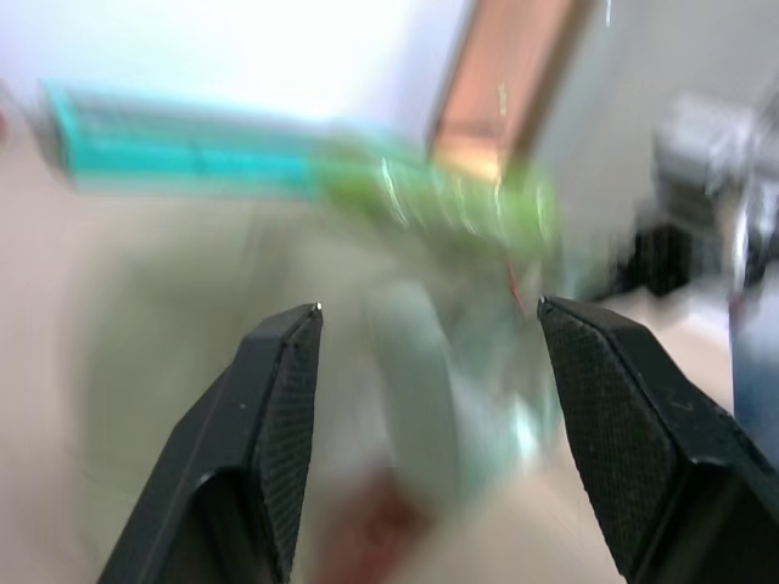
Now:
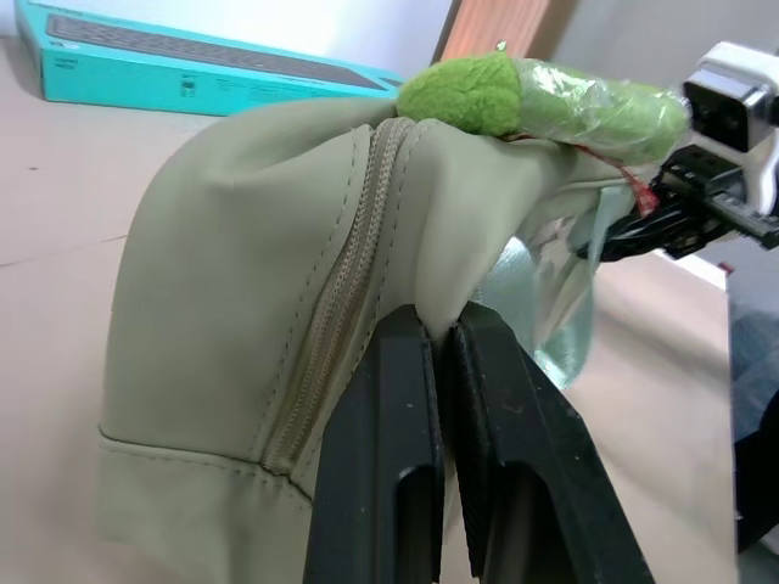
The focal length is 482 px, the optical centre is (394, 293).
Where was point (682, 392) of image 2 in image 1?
hidden
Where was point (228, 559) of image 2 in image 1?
out of view
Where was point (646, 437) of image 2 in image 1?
hidden
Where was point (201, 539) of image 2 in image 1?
out of view
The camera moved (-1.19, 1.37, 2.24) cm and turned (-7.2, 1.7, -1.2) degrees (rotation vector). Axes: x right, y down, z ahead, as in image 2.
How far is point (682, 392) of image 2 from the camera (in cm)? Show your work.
In image 1: hidden, so can't triangulate
Depth by eye ≈ 36.8 cm
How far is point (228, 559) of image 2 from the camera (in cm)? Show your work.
In image 1: out of view, so can't triangulate
Depth by eye ≈ 11.6 cm
